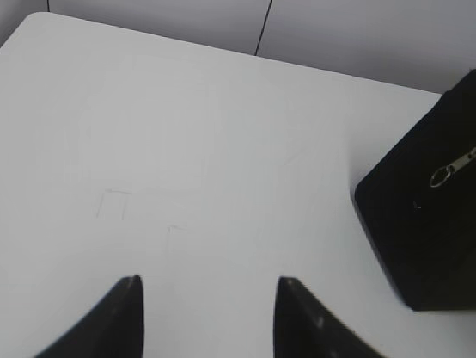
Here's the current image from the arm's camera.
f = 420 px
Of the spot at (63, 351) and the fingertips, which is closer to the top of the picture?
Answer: the fingertips
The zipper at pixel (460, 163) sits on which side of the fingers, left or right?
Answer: right
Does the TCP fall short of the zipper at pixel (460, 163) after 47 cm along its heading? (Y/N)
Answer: N
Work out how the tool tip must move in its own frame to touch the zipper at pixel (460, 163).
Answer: right by 19.8 cm, then down by 2.2 cm, then forward by 22.0 cm
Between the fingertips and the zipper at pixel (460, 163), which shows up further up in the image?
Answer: the zipper at pixel (460, 163)
